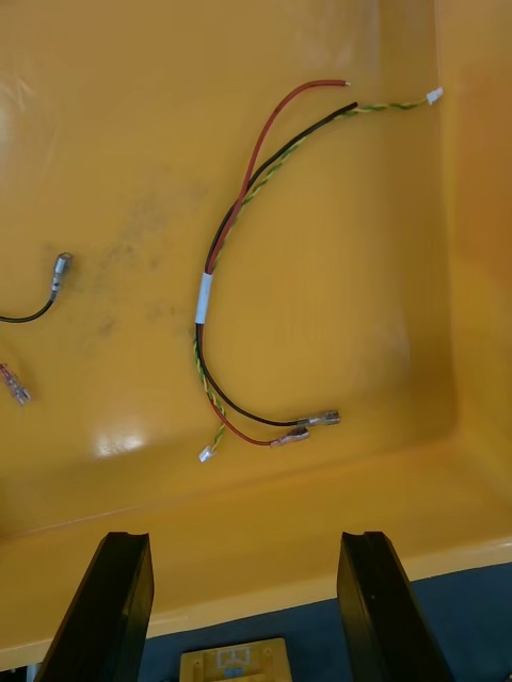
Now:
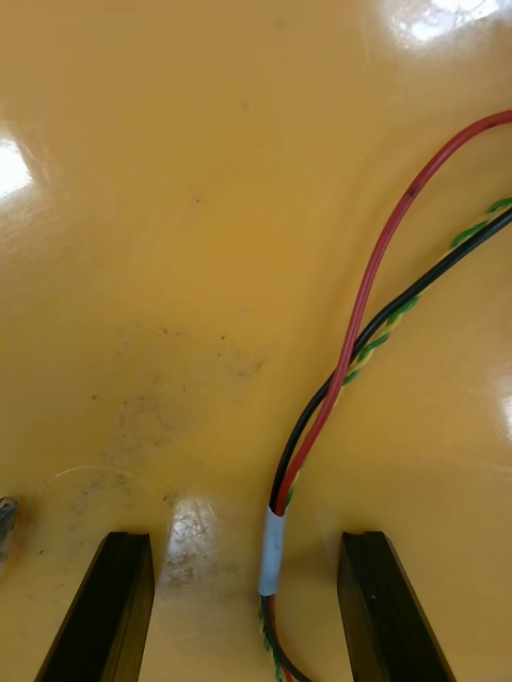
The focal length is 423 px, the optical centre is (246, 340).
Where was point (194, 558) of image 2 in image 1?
[162, 303]
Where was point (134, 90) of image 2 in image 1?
[158, 46]
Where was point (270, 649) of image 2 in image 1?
[198, 360]
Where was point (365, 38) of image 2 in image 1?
[260, 39]
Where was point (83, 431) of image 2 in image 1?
[113, 218]
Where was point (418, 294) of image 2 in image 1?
[280, 162]
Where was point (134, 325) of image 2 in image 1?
[146, 162]
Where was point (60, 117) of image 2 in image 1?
[122, 54]
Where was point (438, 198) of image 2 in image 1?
[291, 117]
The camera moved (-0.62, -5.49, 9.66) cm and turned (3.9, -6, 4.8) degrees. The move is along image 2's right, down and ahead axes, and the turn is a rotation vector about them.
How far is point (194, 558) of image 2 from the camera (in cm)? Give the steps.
In image 1: (162, 303)
Lens distortion: small
With the camera's turn undone = (162, 303) rotated by (-3.9, 6, -4.8) degrees = (206, 337)
Disparity in y = 337 - 558 = -221 px
Pixels from centre = 337 - 340 = -3 px
Depth = (focal length * move down - pixels from centre * move ahead) / disparity = (423 * (-5.49) - (-3) * 9.66) / (-221) = (-2322.27 - (-28.98)) / (-221) = -2293.29 / (-221) = 10.4 cm
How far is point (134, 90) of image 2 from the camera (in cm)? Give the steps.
In image 1: (158, 46)
Lens distortion: small
With the camera's turn undone = (158, 46) rotated by (-3.9, 6, -4.8) degrees = (185, 98)
Disparity in x = 185 - 134 = 51 px
Pixels from centre = 185 - 246 = -61 px
Depth = (focal length * move right - pixels from centre * move ahead) / disparity = (423 * (-0.62) - (-61) * 9.66) / 51 = (-262.26 - (-589.26)) / 51 = 327 / 51 = 6.4 cm
